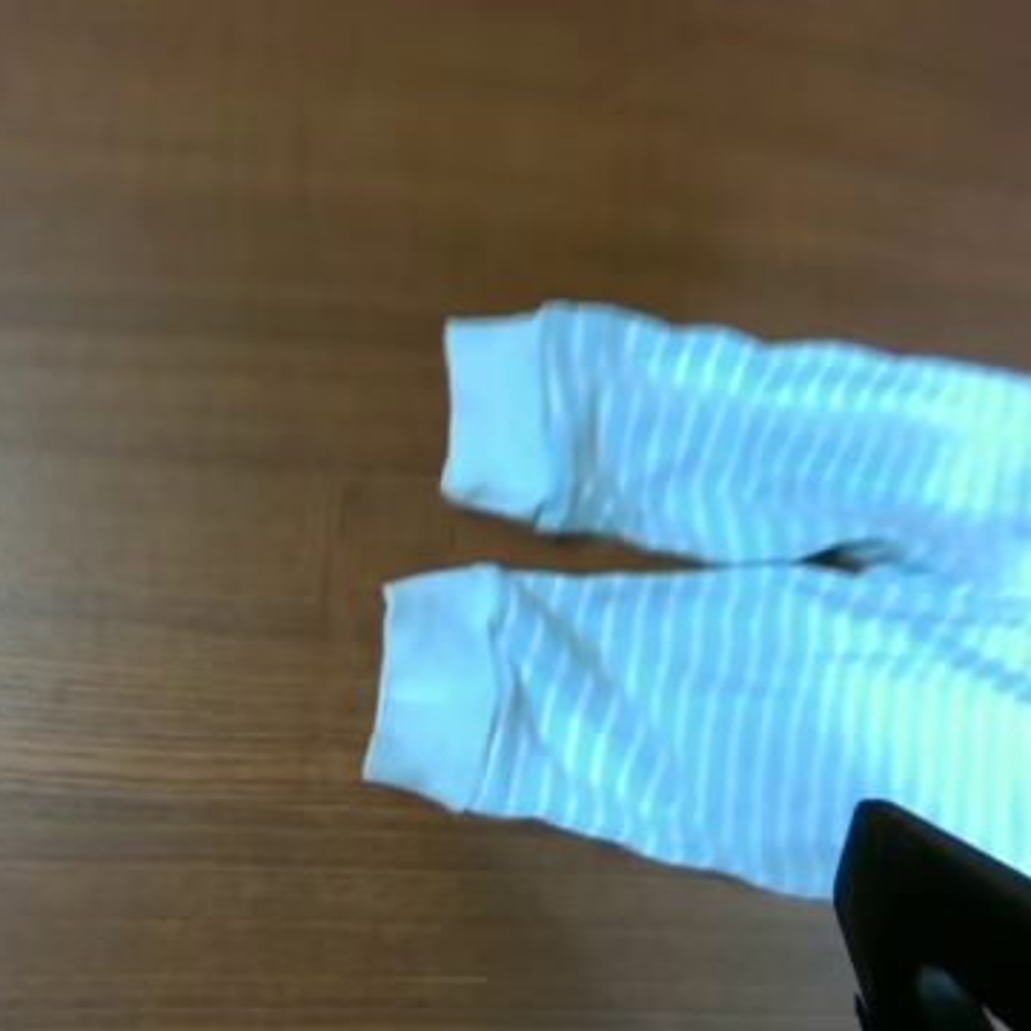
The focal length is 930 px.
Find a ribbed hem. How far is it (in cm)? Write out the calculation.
Pixel: (436, 705)
Edge pixels: (424, 794), (449, 572)
Apparent span = sqrt((449 - 424)^2 + (794 - 572)^2) = 223 px
Real span: about 6.9 cm
Distance = focal length * real span / apparent span = 930 * 6.9 / 223 = 28.8 cm
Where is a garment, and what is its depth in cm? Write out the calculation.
Pixel: (1003, 683)
Edge pixels: (805, 896), (887, 355)
Apparent span = sqrt((887 - 805)^2 + (896 - 355)^2) = 547 px
Real span: about 19.0 cm
Distance = focal length * real span / apparent span = 930 * 19.0 / 547 = 32.3 cm
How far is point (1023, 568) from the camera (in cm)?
32.7
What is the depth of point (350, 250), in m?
0.31
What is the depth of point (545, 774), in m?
0.29
